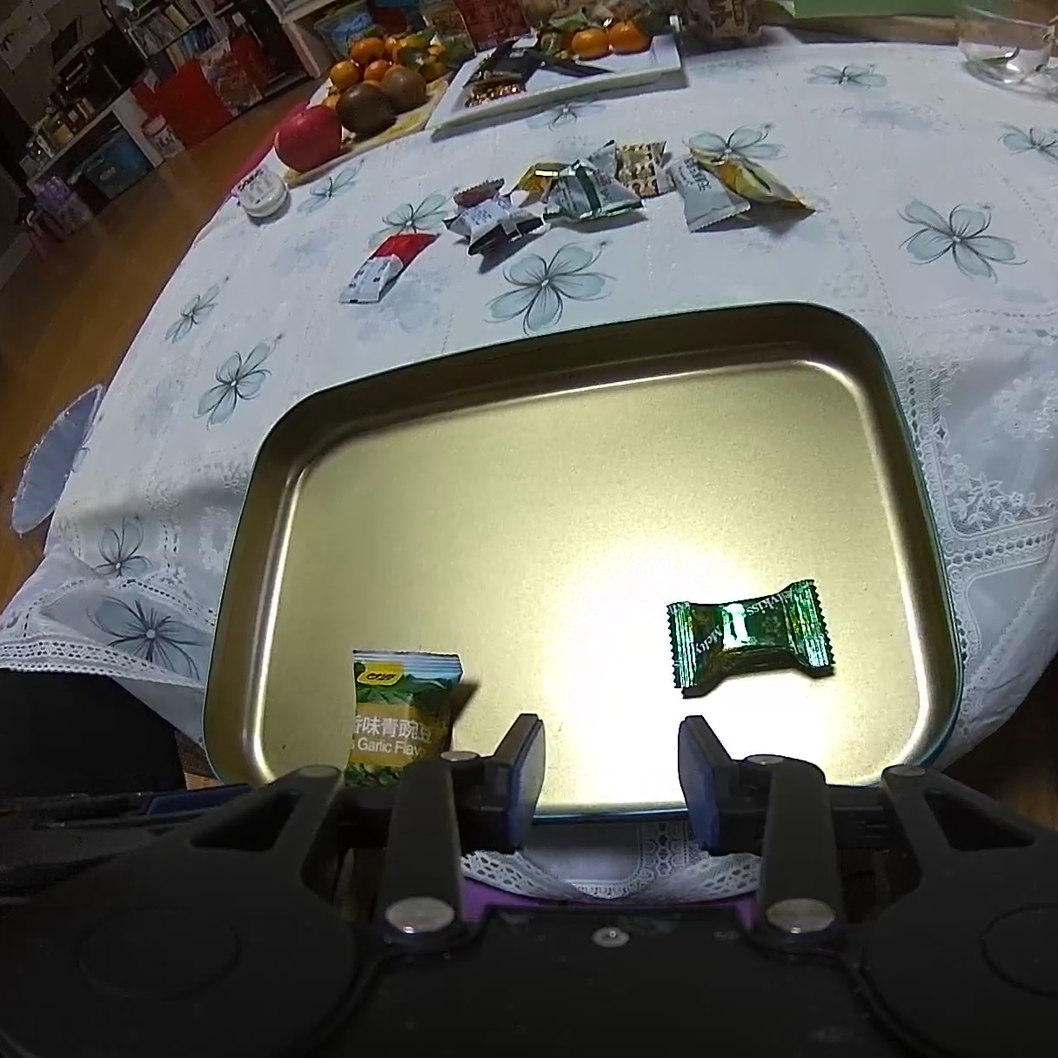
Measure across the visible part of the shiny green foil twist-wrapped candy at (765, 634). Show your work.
Physical size ≈ 5.6 cm
Edges: (672, 650), (825, 625)
Size in the image = √((825 - 672)² + (650 - 625)²) = 155 px
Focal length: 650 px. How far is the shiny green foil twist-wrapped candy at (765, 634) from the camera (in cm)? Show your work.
Depth = focal length × physical size / size in the image = 650 × 5.6 / 155 = 23.5 cm
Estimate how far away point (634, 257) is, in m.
0.36
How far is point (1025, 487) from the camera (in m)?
0.25
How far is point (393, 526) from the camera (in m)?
0.30
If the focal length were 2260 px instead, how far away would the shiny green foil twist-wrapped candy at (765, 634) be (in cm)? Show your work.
Depth = focal length × physical size / size in the image = 2260 × 5.6 / 155 = 81.7 cm
